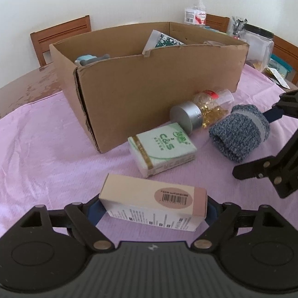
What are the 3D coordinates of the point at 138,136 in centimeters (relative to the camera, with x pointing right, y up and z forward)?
(-1.2, 1.4, 18.3)

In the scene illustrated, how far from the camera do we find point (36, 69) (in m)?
0.47

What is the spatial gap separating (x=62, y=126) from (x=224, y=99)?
0.767ft

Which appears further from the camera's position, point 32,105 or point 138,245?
point 32,105

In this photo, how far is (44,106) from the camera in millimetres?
274

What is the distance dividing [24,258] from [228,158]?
0.674 feet

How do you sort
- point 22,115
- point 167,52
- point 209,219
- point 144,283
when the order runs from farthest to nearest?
point 22,115
point 167,52
point 209,219
point 144,283

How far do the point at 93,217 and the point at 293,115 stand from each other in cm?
24.4

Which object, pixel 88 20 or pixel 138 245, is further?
pixel 88 20

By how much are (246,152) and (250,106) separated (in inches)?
2.62

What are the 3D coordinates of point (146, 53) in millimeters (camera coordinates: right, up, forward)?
(-3, 86, 136)

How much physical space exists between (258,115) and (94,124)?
0.19 m

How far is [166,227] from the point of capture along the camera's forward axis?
0.415 ft

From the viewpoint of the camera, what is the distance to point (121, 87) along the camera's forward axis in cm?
14.8

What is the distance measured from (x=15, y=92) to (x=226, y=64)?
0.52 m

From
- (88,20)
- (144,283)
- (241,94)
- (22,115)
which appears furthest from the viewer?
(88,20)

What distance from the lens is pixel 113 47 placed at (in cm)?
31.3

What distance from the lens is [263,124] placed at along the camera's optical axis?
17.6cm

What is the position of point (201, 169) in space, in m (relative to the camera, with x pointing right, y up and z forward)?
(0.057, -0.022, 0.179)

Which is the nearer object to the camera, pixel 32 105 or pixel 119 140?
pixel 119 140

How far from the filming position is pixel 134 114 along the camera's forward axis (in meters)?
0.18

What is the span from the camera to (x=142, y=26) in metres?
0.31

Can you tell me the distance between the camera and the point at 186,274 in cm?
4.1
